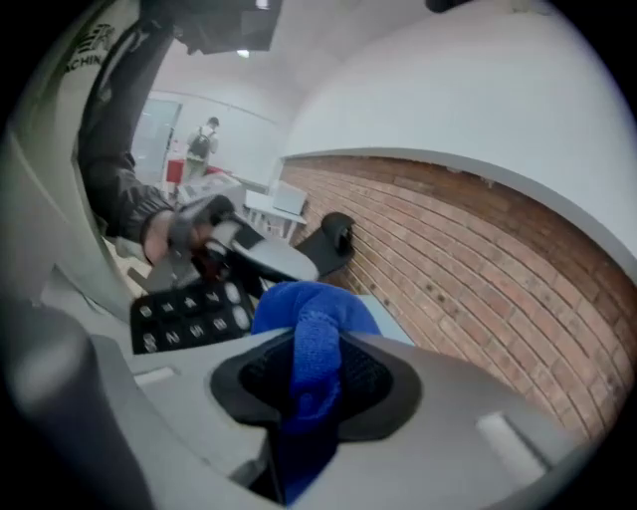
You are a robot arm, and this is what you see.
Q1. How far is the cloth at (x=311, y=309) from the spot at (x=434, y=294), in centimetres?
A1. About 59.8 cm, straight-line.

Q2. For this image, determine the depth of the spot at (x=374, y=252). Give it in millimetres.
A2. Its depth is about 761 mm.

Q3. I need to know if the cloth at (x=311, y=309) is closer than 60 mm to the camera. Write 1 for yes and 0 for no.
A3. 0

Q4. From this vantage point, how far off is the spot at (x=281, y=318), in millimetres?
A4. It's roughly 105 mm from the lens.

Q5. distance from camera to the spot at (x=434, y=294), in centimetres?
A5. I'd estimate 48.3 cm.

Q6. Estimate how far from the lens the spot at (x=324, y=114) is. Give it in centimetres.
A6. It's 133.4 cm away.

